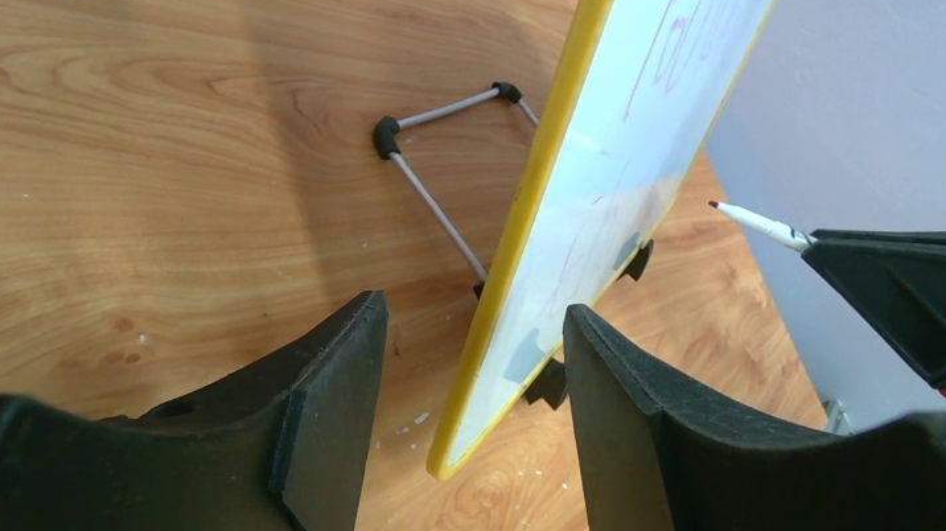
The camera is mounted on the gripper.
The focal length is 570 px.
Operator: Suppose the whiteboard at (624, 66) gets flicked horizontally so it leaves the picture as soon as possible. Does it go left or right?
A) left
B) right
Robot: B
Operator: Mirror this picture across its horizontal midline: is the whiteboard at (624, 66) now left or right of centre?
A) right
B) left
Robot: A
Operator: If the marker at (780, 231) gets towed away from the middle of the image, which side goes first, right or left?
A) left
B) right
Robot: B
